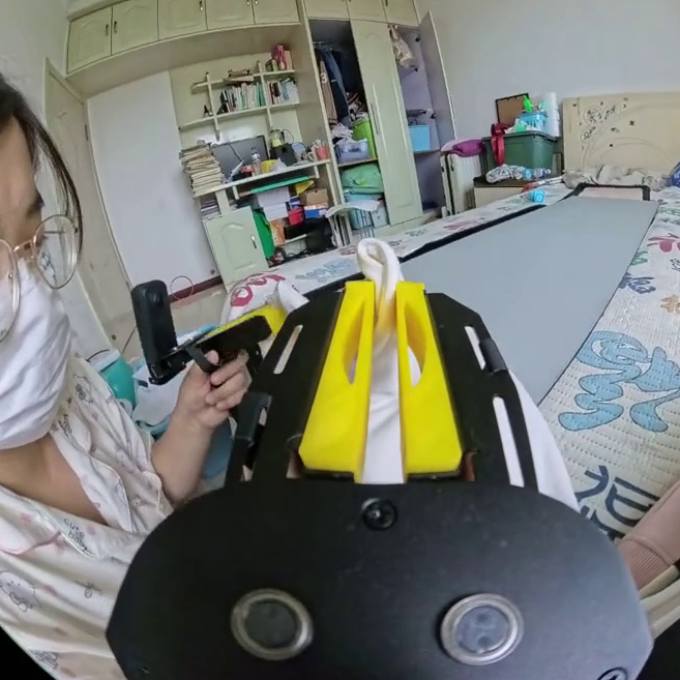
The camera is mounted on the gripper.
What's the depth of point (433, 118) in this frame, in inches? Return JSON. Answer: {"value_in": 140.1}
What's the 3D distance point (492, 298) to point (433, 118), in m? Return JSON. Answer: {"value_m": 4.547}
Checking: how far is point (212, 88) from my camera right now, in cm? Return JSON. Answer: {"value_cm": 299.0}
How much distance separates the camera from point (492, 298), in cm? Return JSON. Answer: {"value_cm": 63.7}
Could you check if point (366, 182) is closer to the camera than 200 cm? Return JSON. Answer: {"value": false}
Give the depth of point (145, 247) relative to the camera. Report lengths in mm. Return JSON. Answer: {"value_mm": 3741}
